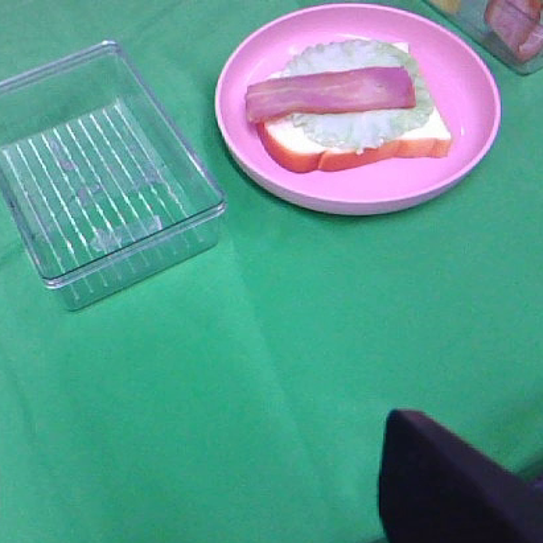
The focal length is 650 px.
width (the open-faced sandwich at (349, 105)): 13.8 cm
